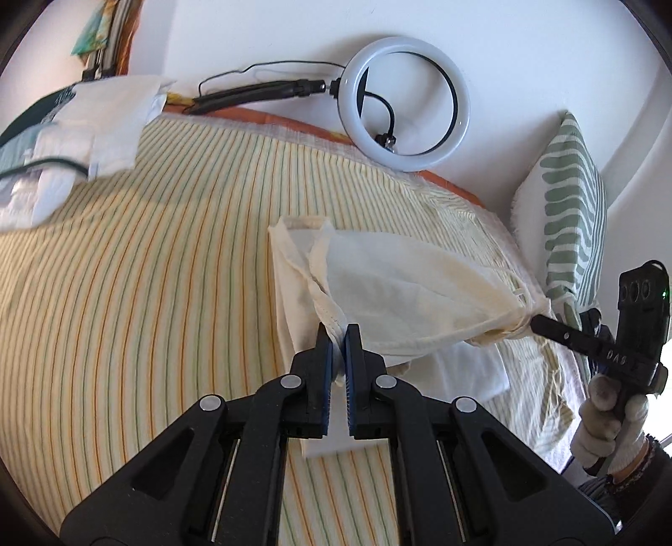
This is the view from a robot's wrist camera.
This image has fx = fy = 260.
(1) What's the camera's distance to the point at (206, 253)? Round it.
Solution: 16 cm
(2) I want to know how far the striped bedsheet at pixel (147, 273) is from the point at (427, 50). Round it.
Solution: 49 cm
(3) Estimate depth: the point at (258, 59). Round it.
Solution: 32 cm
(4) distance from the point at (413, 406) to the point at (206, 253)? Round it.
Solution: 16 cm
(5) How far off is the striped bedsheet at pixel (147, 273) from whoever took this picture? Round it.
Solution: 13 cm
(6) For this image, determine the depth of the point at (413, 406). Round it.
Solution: 6 cm
